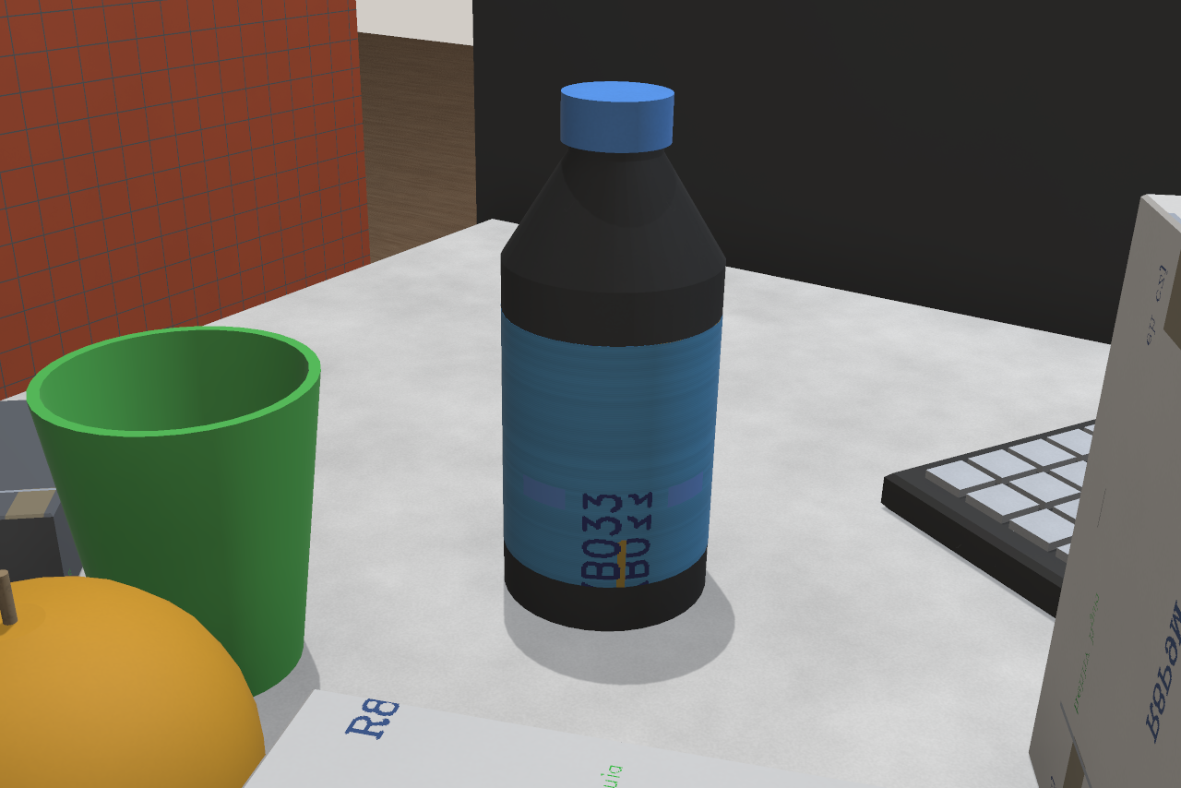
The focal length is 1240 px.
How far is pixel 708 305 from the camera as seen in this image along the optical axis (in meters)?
0.332

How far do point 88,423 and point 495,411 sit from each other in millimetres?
195

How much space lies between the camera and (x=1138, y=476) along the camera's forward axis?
0.245m

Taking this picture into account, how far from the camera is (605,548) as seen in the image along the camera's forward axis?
1.141 feet

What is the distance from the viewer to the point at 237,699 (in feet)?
0.788

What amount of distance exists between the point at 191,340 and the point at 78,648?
0.444 feet

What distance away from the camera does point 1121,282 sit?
1.855 feet

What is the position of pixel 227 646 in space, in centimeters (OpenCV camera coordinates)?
(-9.2, 6.4, 31.6)

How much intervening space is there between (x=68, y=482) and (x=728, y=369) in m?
0.310

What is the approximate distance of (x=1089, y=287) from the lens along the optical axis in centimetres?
57.4

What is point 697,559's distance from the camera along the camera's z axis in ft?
1.204

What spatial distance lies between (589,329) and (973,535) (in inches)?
6.00

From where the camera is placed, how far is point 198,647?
0.786 feet

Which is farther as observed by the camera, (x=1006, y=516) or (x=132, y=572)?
(x=1006, y=516)

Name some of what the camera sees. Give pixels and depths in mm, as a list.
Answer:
- cup [196,485]: 289 mm

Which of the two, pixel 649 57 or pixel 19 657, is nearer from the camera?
pixel 19 657

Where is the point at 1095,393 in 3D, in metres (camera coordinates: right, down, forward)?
(0.214, 0.000, 0.525)

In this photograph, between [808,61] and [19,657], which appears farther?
[808,61]
